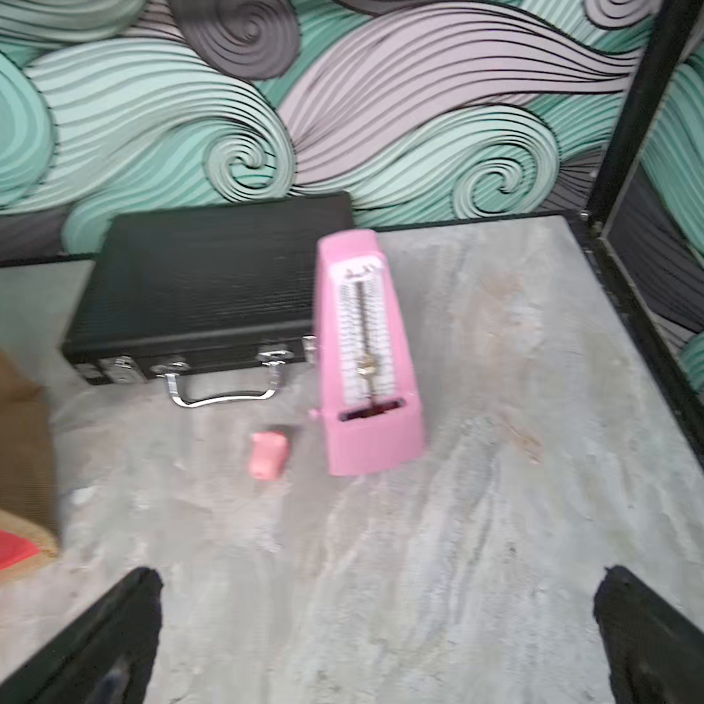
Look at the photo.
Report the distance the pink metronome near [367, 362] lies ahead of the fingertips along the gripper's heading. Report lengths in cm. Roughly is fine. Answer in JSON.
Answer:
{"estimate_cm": 24}
